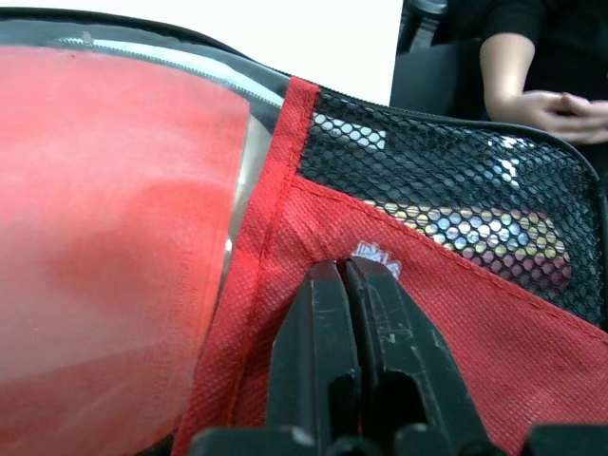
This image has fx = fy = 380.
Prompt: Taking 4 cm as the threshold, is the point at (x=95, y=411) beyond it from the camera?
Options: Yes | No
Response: Yes

